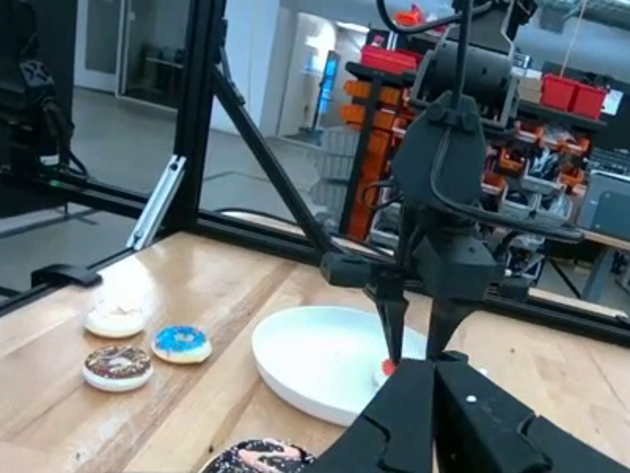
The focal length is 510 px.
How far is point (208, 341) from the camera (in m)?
0.447
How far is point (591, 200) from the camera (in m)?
2.112
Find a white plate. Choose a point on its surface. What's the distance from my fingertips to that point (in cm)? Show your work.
Where the fingertips would meet: at (430, 371), depth ≈ 10.9 cm
White plate: at (321, 352), depth ≈ 48.4 cm
Forward = object depth - fingertip depth = 48.4 - 10.9 = 37.5 cm
Right of the fingertips ≈ -6.8 cm
Down from the fingertips ≈ 4.6 cm
Straight-line distance = sqrt(forward^2 + right^2 + down^2) = sqrt(37.5^2 + (-6.8)^2 + 4.6^2) = 38.4 cm
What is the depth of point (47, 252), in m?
2.402
